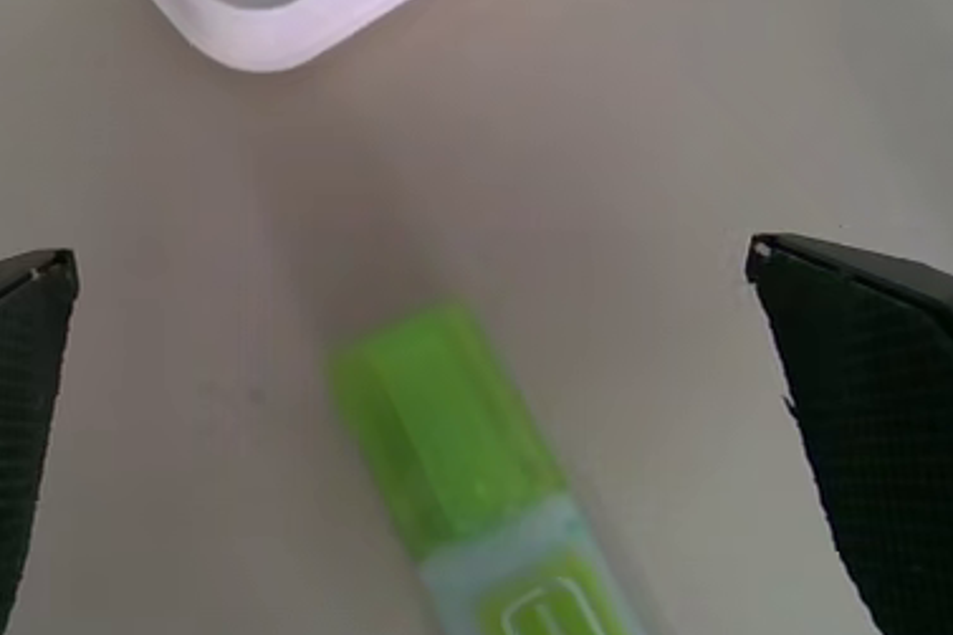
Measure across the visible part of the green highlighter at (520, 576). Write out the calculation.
True size ~ 2.8 cm
Endpoints: (440, 617), (592, 541)
Size in the image = sqrt((592 - 440)**2 + (617 - 541)**2) = 170 px
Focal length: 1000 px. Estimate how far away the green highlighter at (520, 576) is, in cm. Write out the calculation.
Depth = focal length * true size / size in the image = 1000 * 2.8 / 170 = 16.5 cm
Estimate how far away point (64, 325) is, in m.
0.10
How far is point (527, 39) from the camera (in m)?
0.21
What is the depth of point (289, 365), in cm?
17.9
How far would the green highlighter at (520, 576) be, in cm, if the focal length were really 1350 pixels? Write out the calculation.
Depth = focal length * true size / size in the image = 1350 * 2.8 / 170 = 22.2 cm
